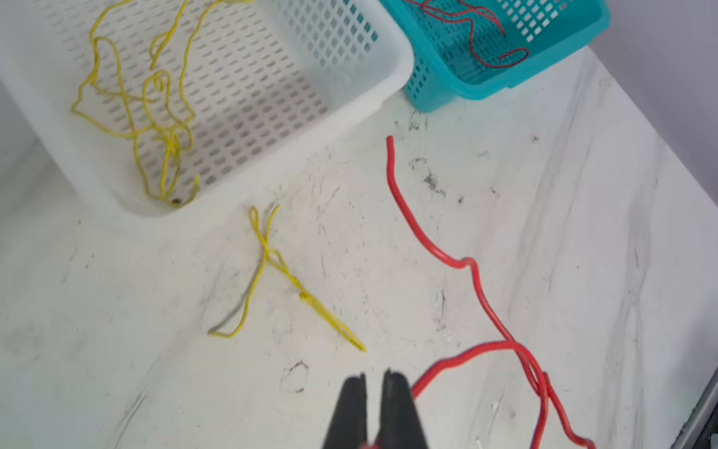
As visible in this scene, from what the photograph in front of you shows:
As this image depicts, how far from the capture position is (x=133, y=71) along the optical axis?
39.1 centimetres

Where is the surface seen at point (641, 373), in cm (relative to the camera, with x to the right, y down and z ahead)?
(28.8, 13.9, 46.6)

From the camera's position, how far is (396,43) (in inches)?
14.22

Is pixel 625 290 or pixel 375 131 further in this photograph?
pixel 625 290

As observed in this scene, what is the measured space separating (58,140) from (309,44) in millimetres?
244

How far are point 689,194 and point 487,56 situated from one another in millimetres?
317

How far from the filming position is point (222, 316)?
370 millimetres

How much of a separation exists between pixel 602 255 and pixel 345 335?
0.306 metres

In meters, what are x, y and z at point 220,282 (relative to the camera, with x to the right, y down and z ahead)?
(-0.112, 0.041, 0.376)

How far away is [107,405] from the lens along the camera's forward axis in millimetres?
336

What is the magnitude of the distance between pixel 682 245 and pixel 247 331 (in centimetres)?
51.2

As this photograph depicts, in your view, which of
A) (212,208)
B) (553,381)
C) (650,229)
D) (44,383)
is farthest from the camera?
(650,229)

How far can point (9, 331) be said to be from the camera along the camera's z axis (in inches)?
12.99

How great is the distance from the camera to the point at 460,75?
0.504 metres

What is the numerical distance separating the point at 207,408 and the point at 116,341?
3.15 inches

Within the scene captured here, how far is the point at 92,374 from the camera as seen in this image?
1.108ft

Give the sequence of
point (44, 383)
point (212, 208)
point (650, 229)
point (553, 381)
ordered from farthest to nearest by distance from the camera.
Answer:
point (650, 229)
point (553, 381)
point (44, 383)
point (212, 208)

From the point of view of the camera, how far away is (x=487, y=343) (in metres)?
0.424

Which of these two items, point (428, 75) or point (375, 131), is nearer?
point (428, 75)

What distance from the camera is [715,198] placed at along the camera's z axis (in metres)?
0.637

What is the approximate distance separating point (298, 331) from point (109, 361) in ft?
0.444

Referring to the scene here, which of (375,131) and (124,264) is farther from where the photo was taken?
(375,131)

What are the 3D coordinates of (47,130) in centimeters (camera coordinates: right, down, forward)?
(-18.3, -5.3, 26.4)
